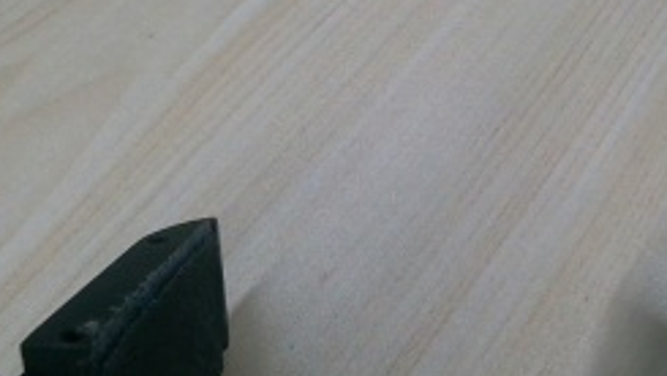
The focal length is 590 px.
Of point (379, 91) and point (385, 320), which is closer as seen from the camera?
point (385, 320)

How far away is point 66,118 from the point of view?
0.13 metres

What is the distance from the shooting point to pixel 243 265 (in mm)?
111

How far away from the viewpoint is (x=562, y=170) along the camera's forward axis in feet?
0.37

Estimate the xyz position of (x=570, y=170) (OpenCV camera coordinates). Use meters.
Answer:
(0.047, -0.004, 0.113)

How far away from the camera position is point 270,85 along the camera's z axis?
0.13 m

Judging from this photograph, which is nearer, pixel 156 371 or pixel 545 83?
pixel 156 371

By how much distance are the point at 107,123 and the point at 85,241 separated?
0.03 meters

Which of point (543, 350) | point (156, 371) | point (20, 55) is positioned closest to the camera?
point (156, 371)

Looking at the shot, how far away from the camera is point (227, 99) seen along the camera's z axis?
13.2 centimetres

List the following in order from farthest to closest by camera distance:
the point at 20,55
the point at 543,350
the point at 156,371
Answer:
the point at 20,55
the point at 543,350
the point at 156,371

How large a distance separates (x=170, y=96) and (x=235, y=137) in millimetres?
19

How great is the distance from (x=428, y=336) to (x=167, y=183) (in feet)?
0.20

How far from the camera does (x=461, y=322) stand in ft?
0.33

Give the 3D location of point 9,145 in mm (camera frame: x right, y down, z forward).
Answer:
(-66, -9, 132)

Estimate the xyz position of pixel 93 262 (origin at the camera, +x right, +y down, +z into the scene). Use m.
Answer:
(-0.044, 0.014, 0.115)

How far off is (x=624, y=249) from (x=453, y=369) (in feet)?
0.13

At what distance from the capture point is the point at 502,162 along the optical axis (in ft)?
0.38

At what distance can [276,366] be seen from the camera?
0.10m

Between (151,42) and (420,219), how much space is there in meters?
0.08

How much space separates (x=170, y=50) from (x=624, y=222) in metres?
0.10

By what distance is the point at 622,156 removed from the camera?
114mm

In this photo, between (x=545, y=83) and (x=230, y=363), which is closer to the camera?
(x=230, y=363)
